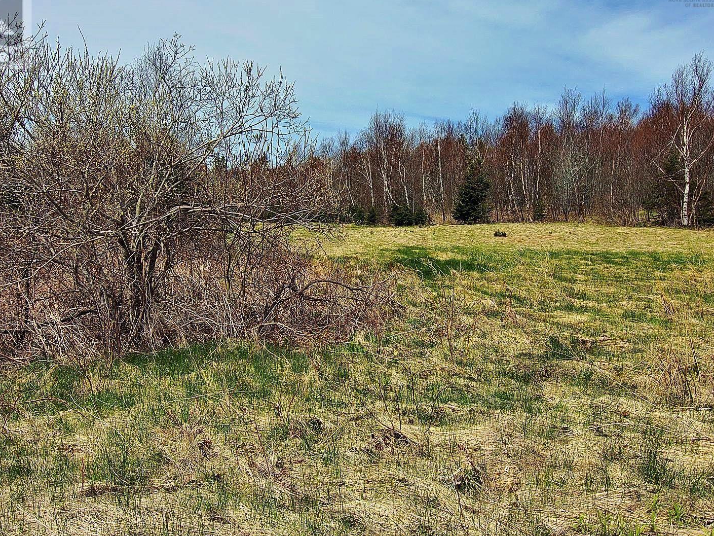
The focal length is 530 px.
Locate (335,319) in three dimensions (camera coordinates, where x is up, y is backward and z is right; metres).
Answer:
(-0.59, -6.10, -0.25)

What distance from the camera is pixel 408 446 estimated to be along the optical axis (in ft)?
10.9

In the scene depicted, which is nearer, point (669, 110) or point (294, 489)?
point (294, 489)

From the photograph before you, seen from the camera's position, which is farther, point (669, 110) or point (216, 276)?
point (669, 110)

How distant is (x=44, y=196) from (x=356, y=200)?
33.7 metres

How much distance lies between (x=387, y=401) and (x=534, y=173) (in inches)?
1250

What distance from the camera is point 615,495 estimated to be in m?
2.76

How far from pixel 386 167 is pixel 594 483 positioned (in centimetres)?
3457

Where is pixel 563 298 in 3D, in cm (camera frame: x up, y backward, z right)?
(-45, -784, 302)

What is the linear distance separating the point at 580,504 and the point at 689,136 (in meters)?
24.6

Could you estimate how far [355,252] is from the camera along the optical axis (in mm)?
14891

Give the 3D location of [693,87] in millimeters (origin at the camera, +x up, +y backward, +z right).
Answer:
(7621, -22685, 14233)

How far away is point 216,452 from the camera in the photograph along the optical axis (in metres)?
3.21

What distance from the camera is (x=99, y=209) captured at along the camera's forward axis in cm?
510

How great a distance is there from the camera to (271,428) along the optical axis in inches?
140

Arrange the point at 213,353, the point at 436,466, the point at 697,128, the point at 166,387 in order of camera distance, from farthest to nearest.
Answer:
the point at 697,128 > the point at 213,353 > the point at 166,387 > the point at 436,466

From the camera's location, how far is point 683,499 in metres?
2.71

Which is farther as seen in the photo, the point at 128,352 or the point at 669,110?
the point at 669,110

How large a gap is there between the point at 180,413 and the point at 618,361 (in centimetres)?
389

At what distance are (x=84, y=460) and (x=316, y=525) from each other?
5.01ft

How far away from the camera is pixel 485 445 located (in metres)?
3.35

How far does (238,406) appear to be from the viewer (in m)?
3.91

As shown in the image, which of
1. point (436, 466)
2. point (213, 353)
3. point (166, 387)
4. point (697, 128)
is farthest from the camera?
point (697, 128)
